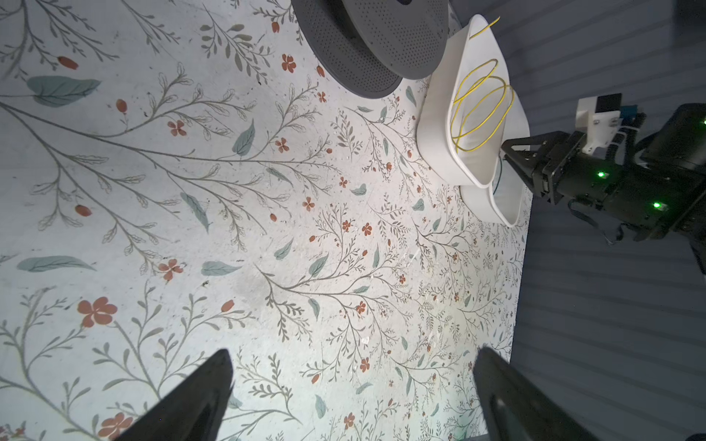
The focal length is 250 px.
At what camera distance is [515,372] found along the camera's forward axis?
7.9 cm

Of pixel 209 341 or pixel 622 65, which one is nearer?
pixel 209 341

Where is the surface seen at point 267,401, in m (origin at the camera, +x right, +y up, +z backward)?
(-0.085, -0.167, -0.245)

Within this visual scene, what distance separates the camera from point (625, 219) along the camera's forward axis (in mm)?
303

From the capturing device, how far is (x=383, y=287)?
1.157ft

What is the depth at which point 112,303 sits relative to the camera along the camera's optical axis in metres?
0.172

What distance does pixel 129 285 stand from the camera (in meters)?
0.178

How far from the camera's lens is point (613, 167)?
0.313 meters

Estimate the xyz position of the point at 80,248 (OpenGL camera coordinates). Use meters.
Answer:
(-0.179, -0.017, -0.162)

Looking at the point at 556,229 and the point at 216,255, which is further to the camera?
the point at 556,229

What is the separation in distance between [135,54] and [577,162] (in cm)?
48.7

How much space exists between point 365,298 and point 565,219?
31.42 inches

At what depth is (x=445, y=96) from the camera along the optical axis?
0.357 meters

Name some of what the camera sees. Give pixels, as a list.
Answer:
- grey perforated spool (366, 45)

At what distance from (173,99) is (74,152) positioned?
0.069 metres

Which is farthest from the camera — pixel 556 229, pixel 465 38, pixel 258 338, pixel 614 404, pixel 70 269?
pixel 556 229

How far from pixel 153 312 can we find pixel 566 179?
48.6 centimetres

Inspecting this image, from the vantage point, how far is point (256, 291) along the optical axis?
23.7 cm
